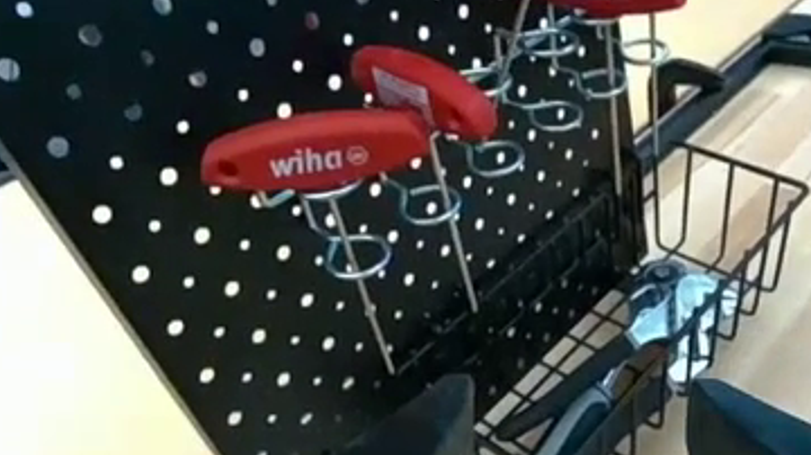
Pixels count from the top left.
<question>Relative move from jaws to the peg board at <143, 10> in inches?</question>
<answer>left 5.2 / up 2.3 / forward 6.1</answer>
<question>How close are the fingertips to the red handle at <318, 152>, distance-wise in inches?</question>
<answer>6.6</answer>
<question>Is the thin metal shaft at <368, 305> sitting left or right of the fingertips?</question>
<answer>left</answer>
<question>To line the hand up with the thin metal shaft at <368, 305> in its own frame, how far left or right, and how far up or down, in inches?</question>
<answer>left 3.1 / down 2.8</answer>
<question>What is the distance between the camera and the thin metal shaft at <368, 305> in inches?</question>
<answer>13.6</answer>
